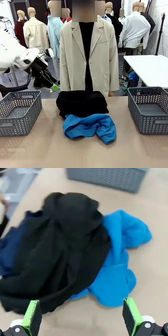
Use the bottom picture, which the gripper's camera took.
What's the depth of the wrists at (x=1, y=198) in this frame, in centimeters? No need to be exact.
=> About 65 cm from the camera.
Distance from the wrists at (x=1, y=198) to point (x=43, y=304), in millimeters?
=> About 629 mm.
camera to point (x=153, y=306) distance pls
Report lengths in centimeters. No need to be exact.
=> Somewhere near 38 cm.
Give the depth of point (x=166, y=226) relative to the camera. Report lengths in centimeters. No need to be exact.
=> 47 cm, roughly.
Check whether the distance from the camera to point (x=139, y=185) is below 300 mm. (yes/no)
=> No
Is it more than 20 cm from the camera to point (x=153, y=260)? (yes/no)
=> Yes
